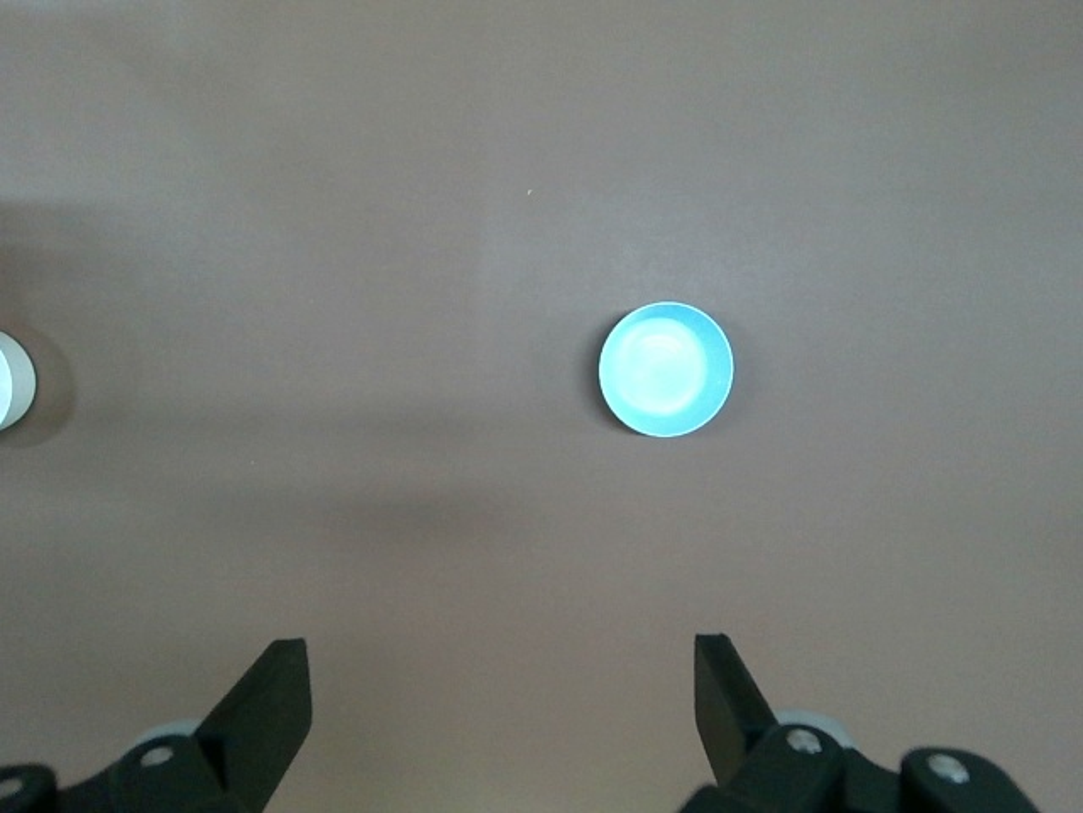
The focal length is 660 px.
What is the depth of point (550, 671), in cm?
66.2
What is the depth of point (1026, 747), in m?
0.678
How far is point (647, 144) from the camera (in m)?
0.604
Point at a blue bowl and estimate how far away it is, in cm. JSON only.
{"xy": [667, 356], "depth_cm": 62.3}
